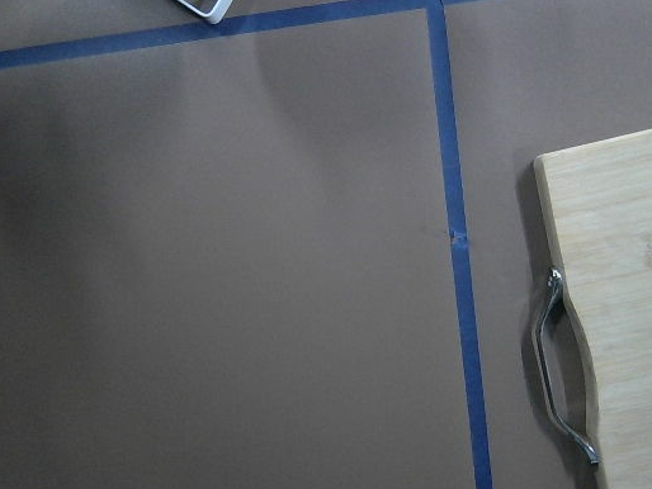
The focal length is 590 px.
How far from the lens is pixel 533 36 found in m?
0.322

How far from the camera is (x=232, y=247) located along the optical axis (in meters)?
0.342

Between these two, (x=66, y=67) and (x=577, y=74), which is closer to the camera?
(x=577, y=74)

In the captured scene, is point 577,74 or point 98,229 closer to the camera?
point 577,74

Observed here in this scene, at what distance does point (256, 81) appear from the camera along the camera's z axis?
33.7 cm

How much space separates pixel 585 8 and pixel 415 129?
0.112m

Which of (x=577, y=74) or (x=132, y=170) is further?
(x=132, y=170)

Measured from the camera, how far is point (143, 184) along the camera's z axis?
0.345 metres

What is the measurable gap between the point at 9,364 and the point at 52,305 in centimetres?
4.5

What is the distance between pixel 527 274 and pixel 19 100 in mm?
306

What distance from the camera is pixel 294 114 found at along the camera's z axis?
336 millimetres

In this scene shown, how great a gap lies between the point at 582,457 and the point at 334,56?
269mm

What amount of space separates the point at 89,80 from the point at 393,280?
207 millimetres

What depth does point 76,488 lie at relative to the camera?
1.167 feet

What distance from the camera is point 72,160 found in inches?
13.69

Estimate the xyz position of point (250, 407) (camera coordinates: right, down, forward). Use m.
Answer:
(-0.044, 0.096, 0.346)

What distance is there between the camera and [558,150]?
0.322m

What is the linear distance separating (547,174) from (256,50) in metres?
0.174

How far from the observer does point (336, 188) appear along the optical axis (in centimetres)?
33.5

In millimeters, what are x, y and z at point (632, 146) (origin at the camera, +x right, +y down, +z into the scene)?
(161, -52, 306)

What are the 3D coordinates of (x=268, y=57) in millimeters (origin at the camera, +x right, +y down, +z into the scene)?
(-32, -105, 336)
